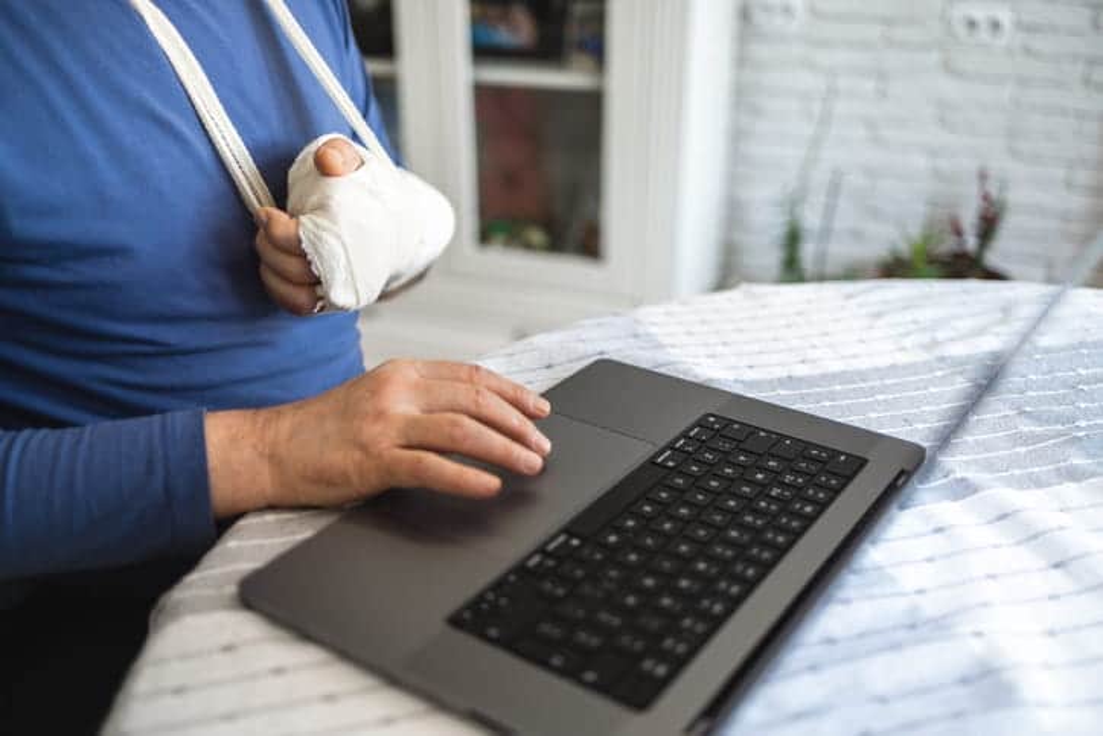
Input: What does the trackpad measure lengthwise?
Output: 6.8 inches
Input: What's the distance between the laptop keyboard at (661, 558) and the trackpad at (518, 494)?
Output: 4.4 inches
